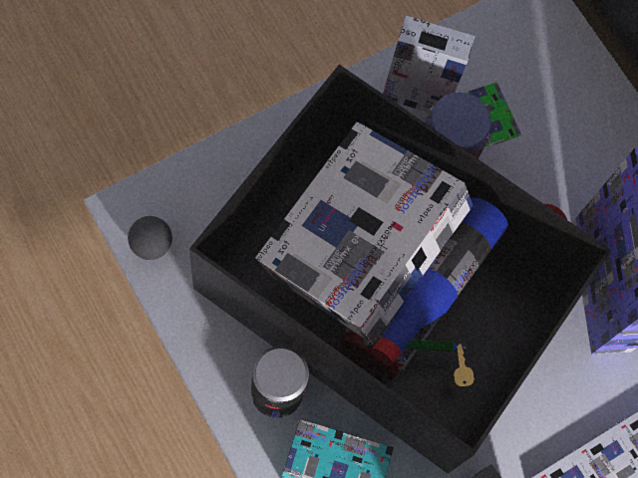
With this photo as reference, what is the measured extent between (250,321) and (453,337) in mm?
266

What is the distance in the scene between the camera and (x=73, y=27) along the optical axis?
2598mm

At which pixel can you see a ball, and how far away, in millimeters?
[150, 238], 1489 millimeters

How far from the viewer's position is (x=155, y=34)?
2.607 metres

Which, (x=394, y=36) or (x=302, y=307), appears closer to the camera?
(x=302, y=307)

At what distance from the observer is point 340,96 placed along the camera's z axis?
4.980ft

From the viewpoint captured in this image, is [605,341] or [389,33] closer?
[605,341]

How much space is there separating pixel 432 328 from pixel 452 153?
0.219 m

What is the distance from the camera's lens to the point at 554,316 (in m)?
1.483

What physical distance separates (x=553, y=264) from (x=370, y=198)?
0.963 ft

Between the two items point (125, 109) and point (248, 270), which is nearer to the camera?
point (248, 270)

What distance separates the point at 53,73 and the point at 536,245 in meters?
1.401

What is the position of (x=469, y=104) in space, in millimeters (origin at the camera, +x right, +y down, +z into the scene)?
(190, -171, 1497)

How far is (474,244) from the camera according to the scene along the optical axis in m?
1.421

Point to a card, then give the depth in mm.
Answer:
(498,114), 1638 mm

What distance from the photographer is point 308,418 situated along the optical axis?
148.8 centimetres

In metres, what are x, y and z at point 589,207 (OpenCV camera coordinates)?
(0.347, -0.040, 1.514)

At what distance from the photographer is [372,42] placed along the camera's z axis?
263.9 cm

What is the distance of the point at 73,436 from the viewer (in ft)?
7.615
